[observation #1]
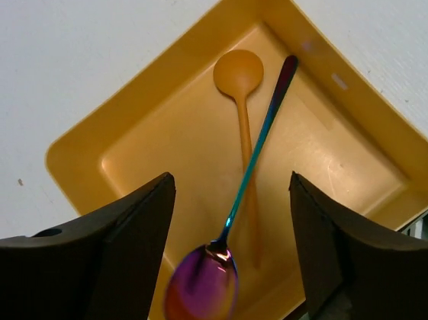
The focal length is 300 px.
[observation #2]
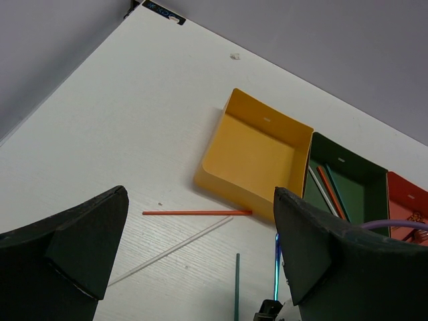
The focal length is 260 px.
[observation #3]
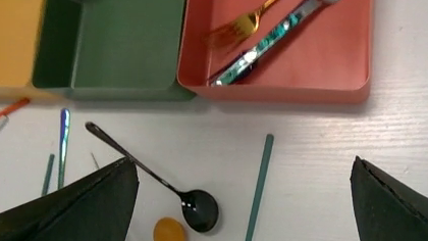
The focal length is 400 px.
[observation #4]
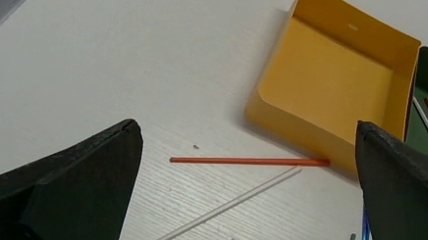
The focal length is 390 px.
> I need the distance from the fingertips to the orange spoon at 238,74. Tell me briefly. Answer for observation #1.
Distance is 12.1 centimetres.
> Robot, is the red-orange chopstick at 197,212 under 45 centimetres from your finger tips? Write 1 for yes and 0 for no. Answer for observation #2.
1
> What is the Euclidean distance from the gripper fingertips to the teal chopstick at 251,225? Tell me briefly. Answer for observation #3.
Around 26.6 centimetres to the teal chopstick at 251,225.
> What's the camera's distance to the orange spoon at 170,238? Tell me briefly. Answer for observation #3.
About 41.3 centimetres.
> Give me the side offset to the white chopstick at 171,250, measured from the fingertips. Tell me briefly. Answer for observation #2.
About 5.3 centimetres left, I think.
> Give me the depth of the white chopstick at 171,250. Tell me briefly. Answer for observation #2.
I'd say 39.5 centimetres.
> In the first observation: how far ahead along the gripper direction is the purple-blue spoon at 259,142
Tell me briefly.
Roughly 7.0 centimetres.
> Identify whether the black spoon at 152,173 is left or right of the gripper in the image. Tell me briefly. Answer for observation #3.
Left, judging by the image.
